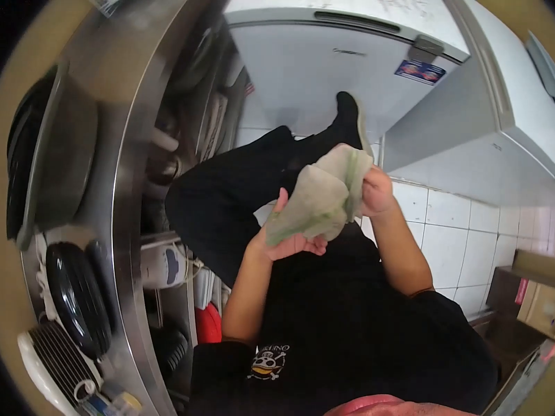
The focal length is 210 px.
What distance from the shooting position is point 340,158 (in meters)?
0.25

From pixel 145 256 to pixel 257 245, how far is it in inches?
12.82

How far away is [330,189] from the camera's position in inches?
9.45

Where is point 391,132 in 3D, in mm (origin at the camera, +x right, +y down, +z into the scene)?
(544, -369, 875)

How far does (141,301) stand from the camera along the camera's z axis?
356 mm

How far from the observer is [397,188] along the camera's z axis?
38.29 inches

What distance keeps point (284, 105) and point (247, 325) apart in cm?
93.8

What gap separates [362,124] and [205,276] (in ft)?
2.64

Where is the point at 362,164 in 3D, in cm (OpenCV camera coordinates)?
(10.6, -5.5, 25.0)

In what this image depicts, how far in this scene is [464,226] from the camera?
0.93 meters

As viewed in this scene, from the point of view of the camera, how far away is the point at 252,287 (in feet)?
1.25

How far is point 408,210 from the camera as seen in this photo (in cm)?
99.4

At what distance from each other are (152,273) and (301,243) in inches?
16.12

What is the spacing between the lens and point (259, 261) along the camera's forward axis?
1.265ft

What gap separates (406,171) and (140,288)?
117.1 centimetres

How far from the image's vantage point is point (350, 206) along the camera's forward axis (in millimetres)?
295

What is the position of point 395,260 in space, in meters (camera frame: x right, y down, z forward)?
(0.200, 0.090, 0.315)

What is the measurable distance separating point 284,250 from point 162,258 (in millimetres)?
367
